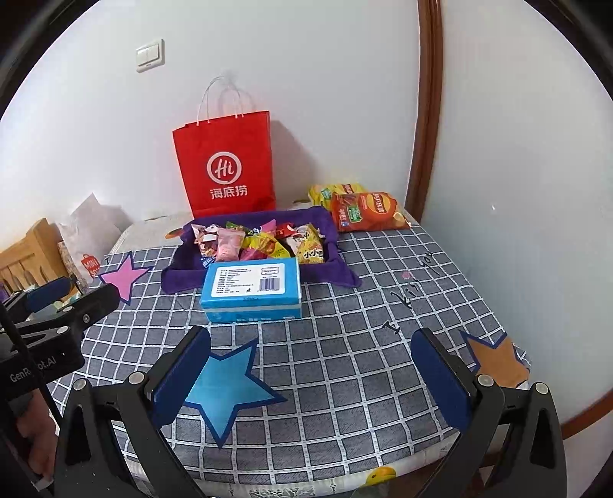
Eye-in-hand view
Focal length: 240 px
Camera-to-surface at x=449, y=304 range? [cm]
38.1 cm

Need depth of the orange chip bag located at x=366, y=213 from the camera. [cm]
55.2 cm

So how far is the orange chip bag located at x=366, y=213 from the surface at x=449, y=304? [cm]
28.8 cm

